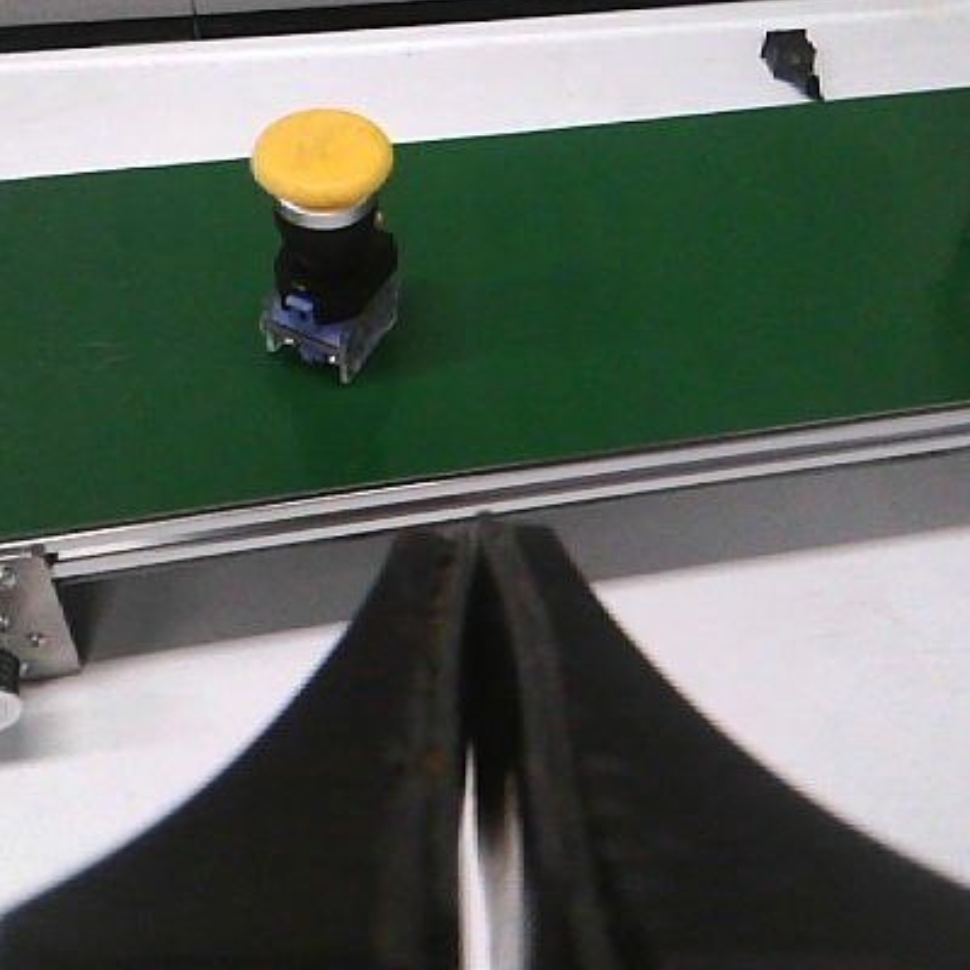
Q: width check, the yellow button at [323, 158] vs 6 cm: is it wider
Write 1 for yes and 0 for no.
A: 0
Q: What depth does the camera see the yellow button at [323, 158] at (centimeters)?
A: Maybe 31.0 cm.
